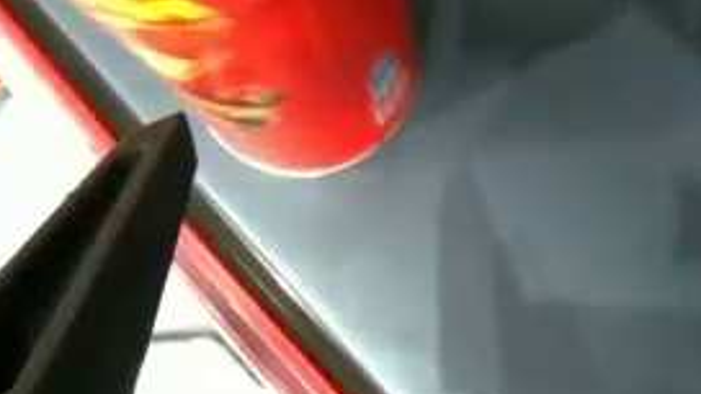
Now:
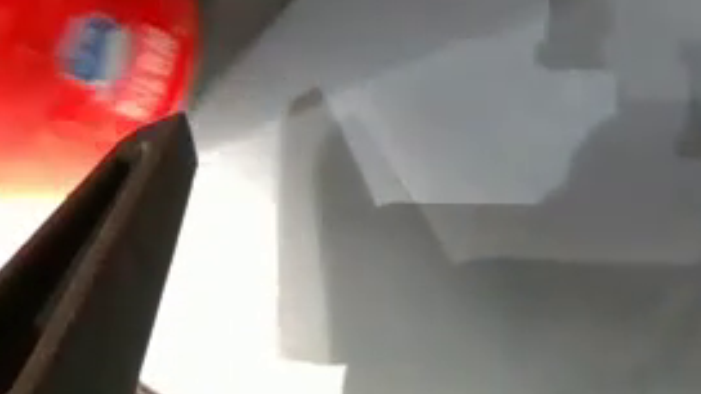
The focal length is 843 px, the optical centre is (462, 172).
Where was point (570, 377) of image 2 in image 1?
[509, 287]
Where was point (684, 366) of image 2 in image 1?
[592, 300]
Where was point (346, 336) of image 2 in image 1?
[361, 222]
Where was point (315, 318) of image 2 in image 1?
[343, 206]
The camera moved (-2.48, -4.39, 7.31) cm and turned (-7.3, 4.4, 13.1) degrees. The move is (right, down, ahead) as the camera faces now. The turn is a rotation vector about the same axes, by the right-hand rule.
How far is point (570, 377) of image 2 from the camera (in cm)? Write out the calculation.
Match in image 1: (509, 287)
Lens distortion: small
Corrected for the turn = (509, 287) rotated by (7.3, -4.4, -13.1) degrees = (457, 174)
Shift in y = 174 - 377 = -203 px
Pixels from centre = 174 - 172 = 2 px
Depth = (focal length × move down - pixels from centre × move ahead) / shift = (843 × (-4.39) - 2 × 7.31) / (-203) = (-3700.77 - 14.62) / (-203) = -3715.39 / (-203) = 18.3 cm
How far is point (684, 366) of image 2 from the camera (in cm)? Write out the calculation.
Match in image 1: (592, 300)
Lens distortion: small
Corrected for the turn = (592, 300) rotated by (7.3, -4.4, -13.1) degrees = (539, 167)
Shift in y = 167 - 366 = -199 px
Pixels from centre = 167 - 172 = -5 px
Depth = (focal length × move down - pixels from centre × move ahead) / shift = (843 × (-4.39) - (-5) × 7.31) / (-199) = (-3700.77 - (-36.55)) / (-199) = -3664.22 / (-199) = 18.4 cm
